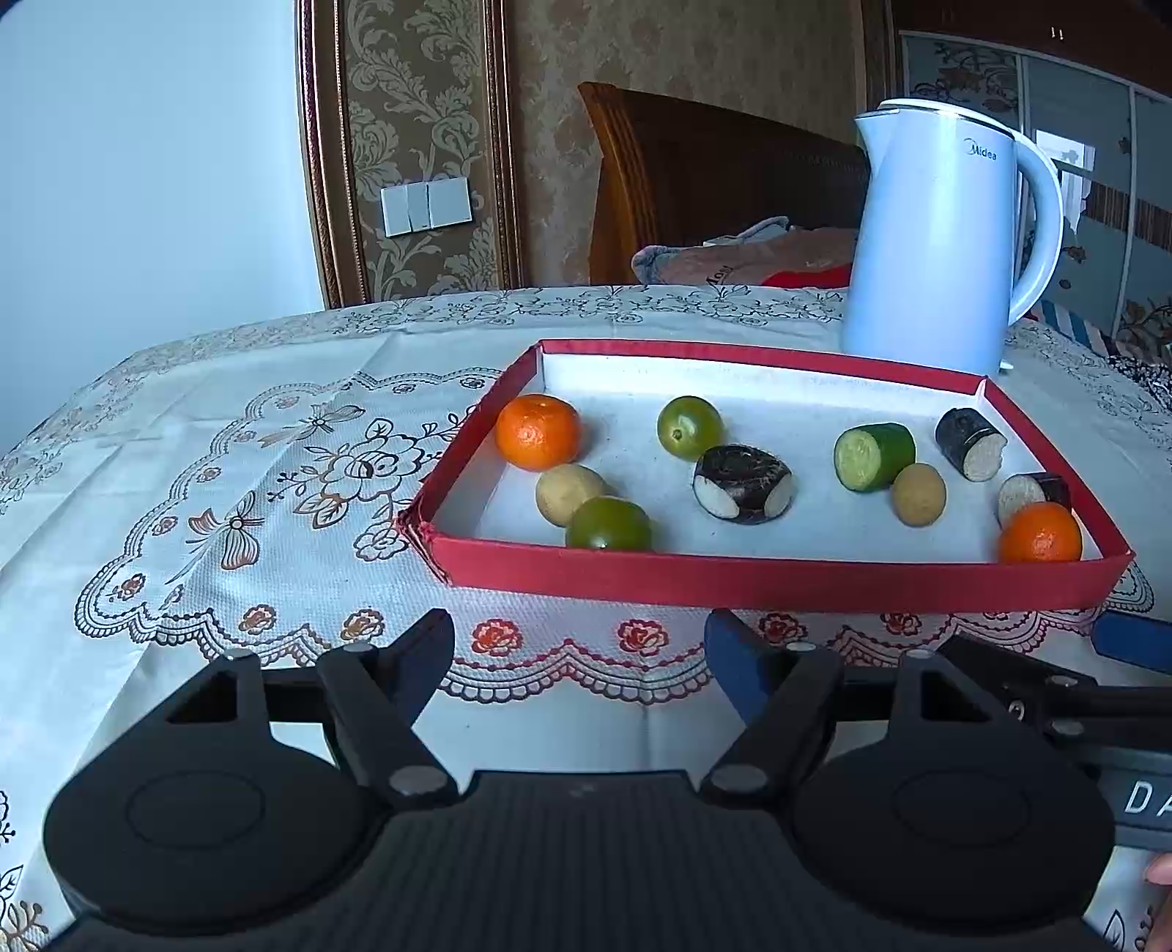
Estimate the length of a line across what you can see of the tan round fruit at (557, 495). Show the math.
Physical span ~ 2.7 cm
Edges: (540, 511), (589, 469)
Span in pixels = sqrt((589 - 540)**2 + (511 - 469)**2) = 65 px
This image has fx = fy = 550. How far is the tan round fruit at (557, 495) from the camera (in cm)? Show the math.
Distance = focal length * physical span / span in pixels = 550 * 2.7 / 65 = 22.8 cm
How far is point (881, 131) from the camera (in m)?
0.299
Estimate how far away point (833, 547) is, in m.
0.219
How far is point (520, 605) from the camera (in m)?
0.202
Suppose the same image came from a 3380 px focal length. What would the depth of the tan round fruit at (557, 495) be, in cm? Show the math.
Distance = focal length * physical span / span in pixels = 3380 * 2.7 / 65 = 140.4 cm
